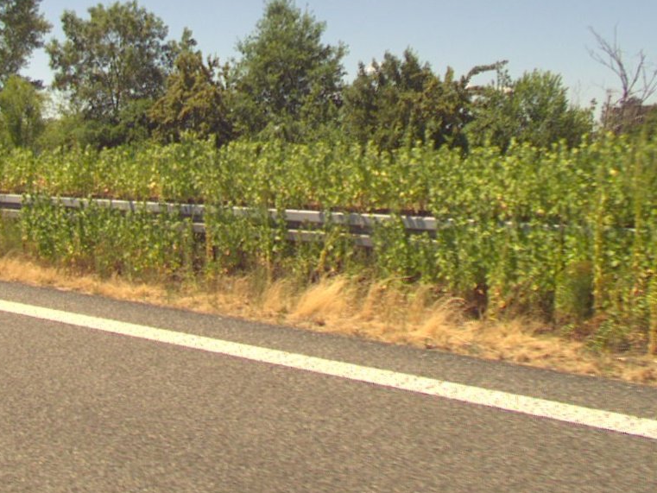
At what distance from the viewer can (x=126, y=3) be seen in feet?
141

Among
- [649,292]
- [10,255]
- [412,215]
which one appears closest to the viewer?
[649,292]

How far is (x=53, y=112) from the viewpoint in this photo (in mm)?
44637

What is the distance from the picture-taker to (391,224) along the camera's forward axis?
8.25 meters

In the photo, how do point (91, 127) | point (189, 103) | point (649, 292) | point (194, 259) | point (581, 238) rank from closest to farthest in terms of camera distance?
point (649, 292) → point (581, 238) → point (194, 259) → point (189, 103) → point (91, 127)

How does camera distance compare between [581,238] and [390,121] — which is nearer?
[581,238]

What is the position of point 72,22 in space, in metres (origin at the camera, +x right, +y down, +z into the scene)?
(-12.66, -10.80, 40.90)

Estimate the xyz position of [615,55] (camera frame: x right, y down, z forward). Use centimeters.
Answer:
(941, -625, 3050)

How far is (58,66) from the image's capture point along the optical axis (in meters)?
40.9

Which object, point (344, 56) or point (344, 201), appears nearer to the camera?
point (344, 201)

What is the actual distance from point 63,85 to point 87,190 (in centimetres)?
3288

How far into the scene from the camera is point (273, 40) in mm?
37281

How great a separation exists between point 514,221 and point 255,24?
32.5m

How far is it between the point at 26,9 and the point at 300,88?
86.4 feet

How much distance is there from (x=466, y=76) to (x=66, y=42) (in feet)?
63.9

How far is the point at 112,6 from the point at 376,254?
129ft

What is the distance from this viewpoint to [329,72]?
3613cm

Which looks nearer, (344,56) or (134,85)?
(344,56)

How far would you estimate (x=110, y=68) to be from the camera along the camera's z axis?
155 feet

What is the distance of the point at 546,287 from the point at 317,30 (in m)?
32.3

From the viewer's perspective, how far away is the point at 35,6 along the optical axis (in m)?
53.7

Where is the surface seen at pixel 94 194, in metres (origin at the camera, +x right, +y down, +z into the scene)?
(-2.97, -0.61, 10.74)

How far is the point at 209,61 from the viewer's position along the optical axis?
1530 inches
